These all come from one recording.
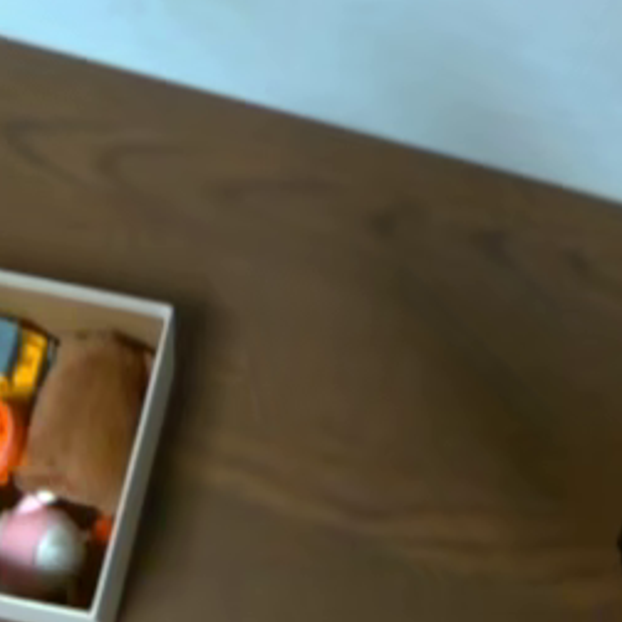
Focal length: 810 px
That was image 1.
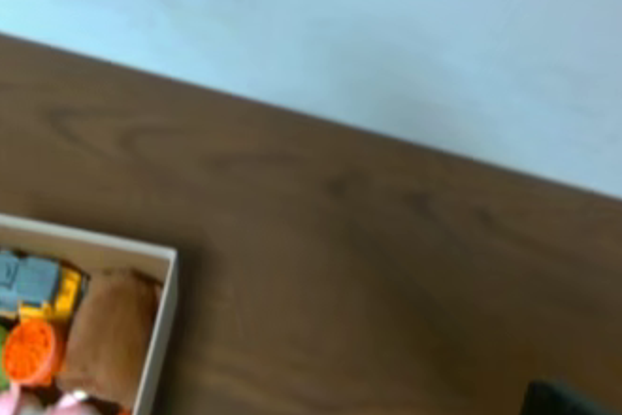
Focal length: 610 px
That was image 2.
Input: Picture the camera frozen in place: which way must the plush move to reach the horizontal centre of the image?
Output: right
